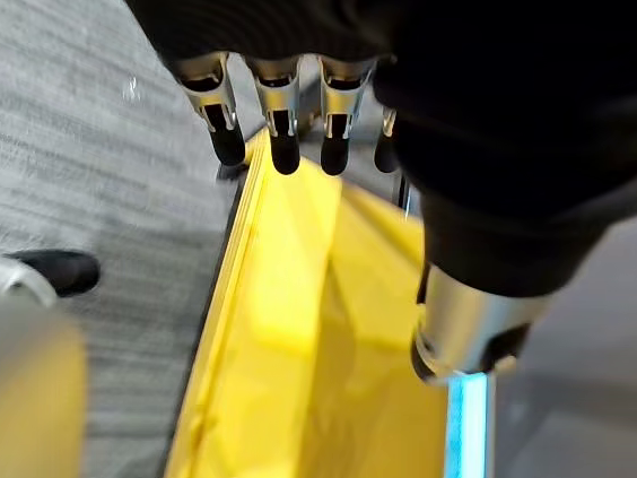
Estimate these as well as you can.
farther target (point (296,156), point (116,303)) ... Point (116,303).
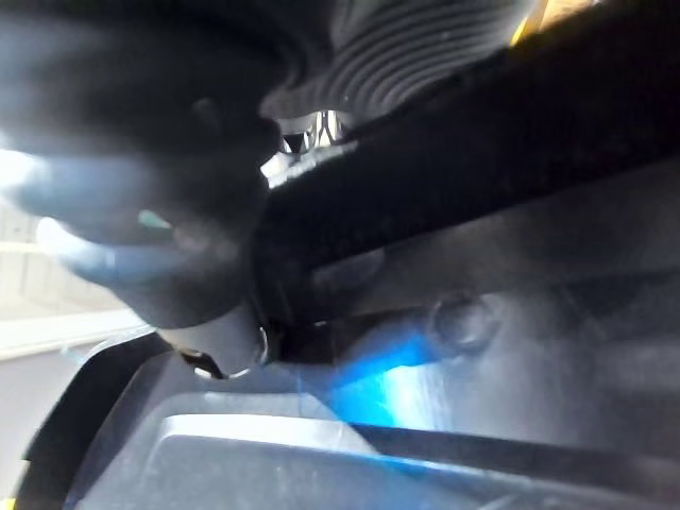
farther target (point (486,282), point (656,326)) ... Point (486,282).
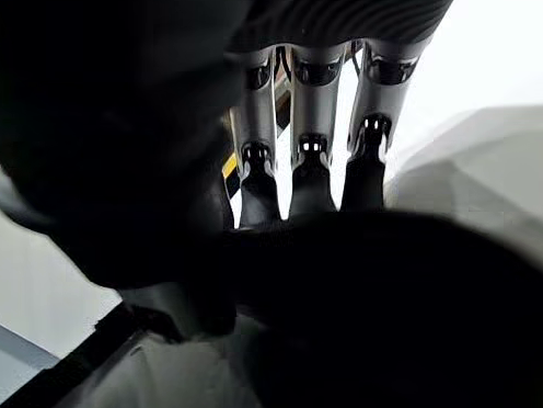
farther target (point (469,195), point (231,70)) ... Point (469,195).
